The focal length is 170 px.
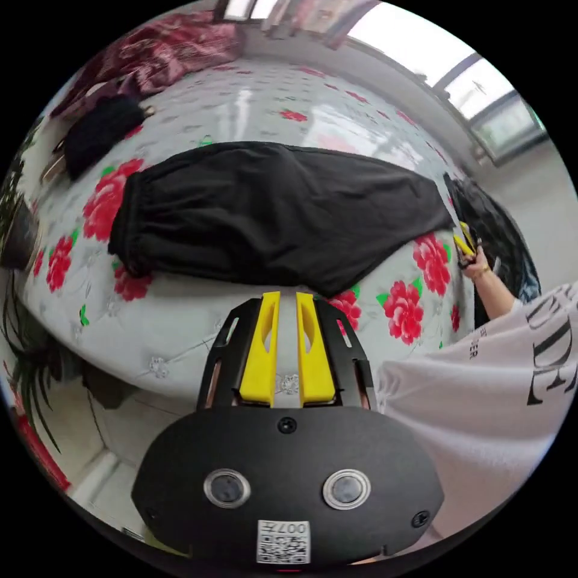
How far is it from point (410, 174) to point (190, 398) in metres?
0.754

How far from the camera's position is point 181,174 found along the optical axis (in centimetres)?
20.8

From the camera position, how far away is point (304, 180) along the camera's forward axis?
10.12 inches

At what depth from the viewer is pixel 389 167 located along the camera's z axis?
0.346 m

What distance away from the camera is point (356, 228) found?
10.98 inches

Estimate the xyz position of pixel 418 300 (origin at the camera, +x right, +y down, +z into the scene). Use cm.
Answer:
(27.7, 1.4, 30.8)

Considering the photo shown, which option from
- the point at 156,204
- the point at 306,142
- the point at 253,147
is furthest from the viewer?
the point at 306,142

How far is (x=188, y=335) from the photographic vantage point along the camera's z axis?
0.190 meters

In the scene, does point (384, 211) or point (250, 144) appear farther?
point (384, 211)

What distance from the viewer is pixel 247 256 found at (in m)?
0.225

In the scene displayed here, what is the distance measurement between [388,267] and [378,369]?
0.188m

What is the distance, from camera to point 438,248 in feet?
1.177

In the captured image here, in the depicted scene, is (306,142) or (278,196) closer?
(278,196)

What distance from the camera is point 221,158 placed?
0.732ft

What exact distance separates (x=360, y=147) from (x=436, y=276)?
408 mm

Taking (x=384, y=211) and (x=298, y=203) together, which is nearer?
(x=298, y=203)

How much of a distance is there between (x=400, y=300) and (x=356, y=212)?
0.187 meters

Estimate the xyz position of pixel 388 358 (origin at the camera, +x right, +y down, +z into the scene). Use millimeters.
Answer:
(176, 117, 265)

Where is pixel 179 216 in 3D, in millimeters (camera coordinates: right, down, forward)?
(-165, -113, 202)

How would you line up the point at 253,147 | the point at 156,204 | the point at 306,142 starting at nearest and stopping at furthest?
the point at 156,204 → the point at 253,147 → the point at 306,142

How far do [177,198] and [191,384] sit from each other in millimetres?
269

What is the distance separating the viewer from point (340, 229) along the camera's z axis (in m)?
0.269

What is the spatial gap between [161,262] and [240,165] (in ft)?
0.654
